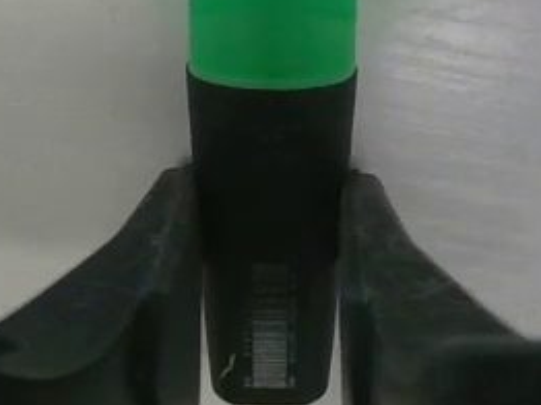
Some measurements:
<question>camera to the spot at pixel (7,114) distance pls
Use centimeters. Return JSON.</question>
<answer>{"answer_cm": 14.3}</answer>
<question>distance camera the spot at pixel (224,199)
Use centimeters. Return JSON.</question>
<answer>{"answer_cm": 13.6}</answer>
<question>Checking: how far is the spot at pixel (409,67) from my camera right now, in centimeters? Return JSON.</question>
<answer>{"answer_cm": 13.7}</answer>
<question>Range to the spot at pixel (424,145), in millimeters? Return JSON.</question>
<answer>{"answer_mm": 146}</answer>
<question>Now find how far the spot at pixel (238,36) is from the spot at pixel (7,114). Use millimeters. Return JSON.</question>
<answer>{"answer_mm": 48}</answer>
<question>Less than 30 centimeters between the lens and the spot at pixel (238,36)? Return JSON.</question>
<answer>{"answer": true}</answer>
